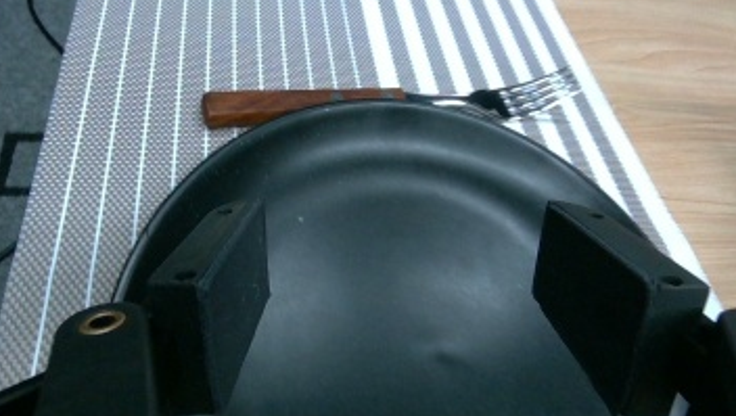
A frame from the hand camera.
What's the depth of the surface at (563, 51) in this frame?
Around 0.307 meters.

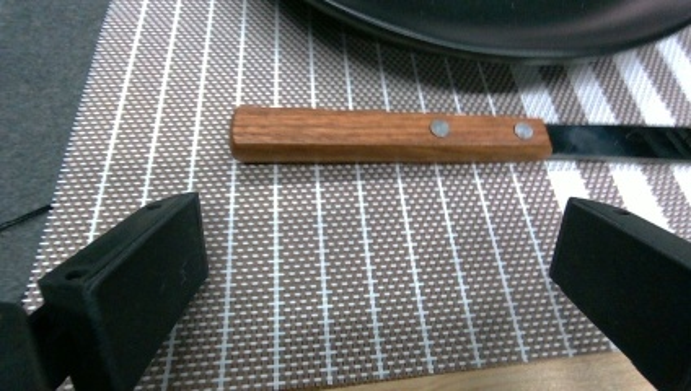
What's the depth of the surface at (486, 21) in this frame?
Around 0.132 meters.

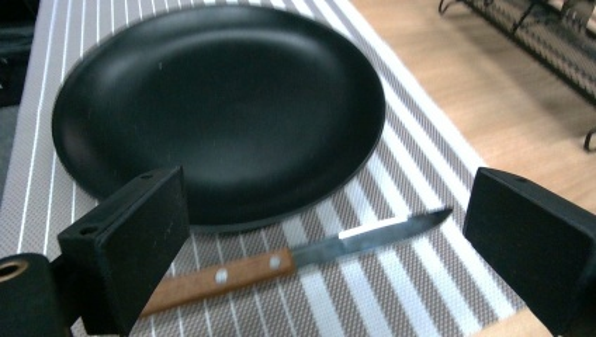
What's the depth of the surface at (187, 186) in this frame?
Around 0.186 meters.

